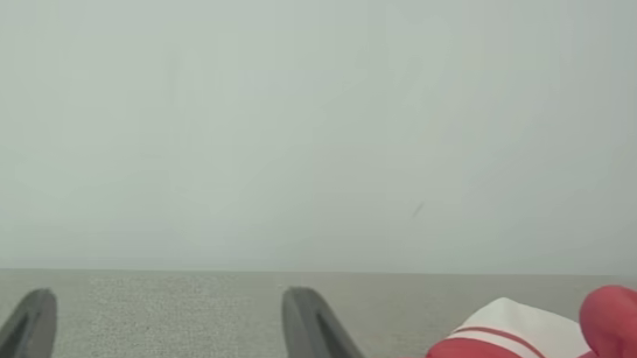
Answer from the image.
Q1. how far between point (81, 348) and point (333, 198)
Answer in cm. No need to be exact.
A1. ~36cm

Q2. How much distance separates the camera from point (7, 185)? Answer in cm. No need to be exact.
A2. ~52cm

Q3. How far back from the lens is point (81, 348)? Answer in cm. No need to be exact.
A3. ~30cm

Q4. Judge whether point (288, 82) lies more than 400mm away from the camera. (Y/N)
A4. Y

